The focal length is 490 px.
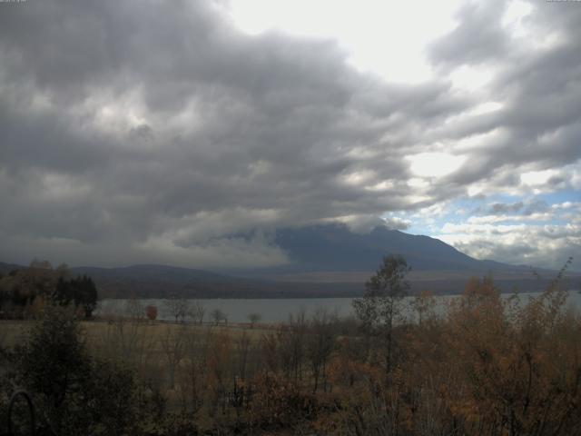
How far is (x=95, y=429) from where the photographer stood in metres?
13.8

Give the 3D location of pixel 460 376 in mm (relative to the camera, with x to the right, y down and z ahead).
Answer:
(4266, 3970, 12391)

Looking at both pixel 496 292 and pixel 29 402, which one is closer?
pixel 29 402

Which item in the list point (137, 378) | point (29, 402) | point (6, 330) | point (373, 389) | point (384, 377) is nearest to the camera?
point (29, 402)

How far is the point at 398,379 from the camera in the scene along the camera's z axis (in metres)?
18.1

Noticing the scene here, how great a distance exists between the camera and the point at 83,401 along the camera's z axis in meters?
14.0

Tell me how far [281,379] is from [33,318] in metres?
12.9

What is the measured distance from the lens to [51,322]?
45.8 feet

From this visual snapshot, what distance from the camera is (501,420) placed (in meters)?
10.9

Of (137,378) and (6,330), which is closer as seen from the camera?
(137,378)

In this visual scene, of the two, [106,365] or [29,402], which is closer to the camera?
[29,402]

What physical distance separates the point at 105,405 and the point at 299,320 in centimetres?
2324

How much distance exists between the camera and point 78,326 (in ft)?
48.4

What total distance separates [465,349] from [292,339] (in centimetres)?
2242

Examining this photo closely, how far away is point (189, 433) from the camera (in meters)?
20.4

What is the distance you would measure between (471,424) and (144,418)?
11101mm

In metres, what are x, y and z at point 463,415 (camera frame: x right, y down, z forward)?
(4.08, 4.66, 11.67)

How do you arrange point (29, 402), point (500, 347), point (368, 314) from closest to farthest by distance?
point (29, 402), point (500, 347), point (368, 314)

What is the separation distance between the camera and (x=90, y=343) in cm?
1750

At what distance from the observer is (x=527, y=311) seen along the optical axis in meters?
12.8

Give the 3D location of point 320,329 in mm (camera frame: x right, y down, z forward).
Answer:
(2164, 7914, 35188)

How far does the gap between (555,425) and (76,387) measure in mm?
12467

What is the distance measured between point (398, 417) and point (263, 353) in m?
21.7
